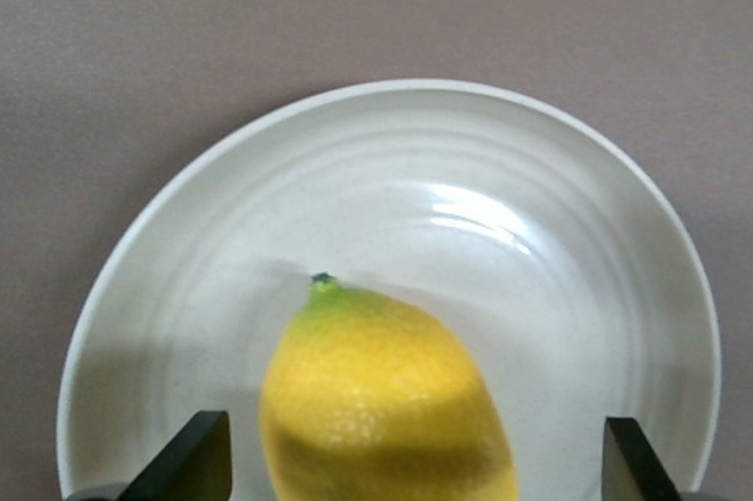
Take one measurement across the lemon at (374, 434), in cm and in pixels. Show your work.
True span ≈ 6.1 cm
Endpoints: (262, 434), (505, 434)
Span in pixels = 505 - 262 = 243 px
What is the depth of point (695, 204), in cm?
23.0
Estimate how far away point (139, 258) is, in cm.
16.8
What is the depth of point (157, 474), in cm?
11.9
